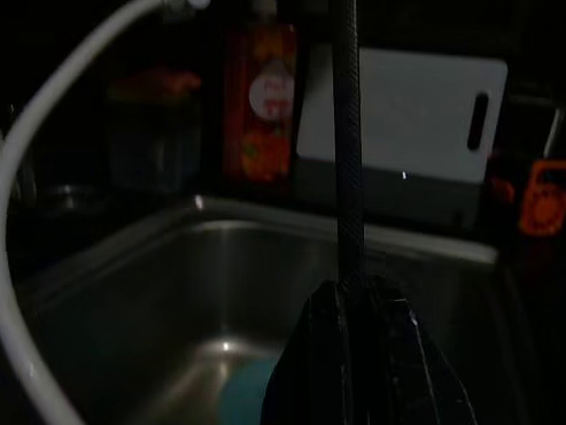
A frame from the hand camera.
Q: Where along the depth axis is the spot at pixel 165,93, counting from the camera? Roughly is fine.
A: Estimated at 52 centimeters.
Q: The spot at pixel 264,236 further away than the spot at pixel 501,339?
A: yes
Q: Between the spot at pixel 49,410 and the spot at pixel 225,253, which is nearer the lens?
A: The nearer one is the spot at pixel 49,410.
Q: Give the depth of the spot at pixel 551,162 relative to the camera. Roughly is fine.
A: About 49 centimeters.
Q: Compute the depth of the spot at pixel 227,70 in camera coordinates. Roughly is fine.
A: 57 centimeters.
